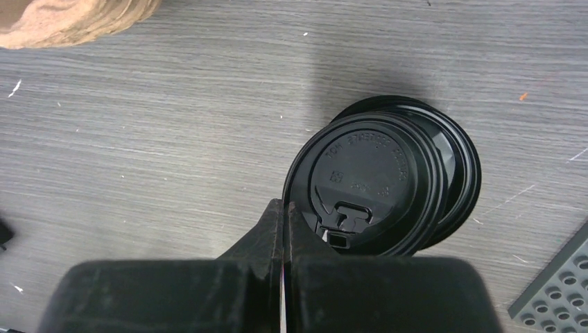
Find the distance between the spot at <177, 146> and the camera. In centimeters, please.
24.7 centimeters
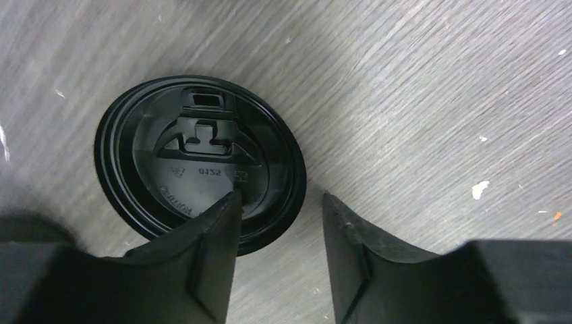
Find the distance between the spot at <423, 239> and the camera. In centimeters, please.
15.9 centimeters
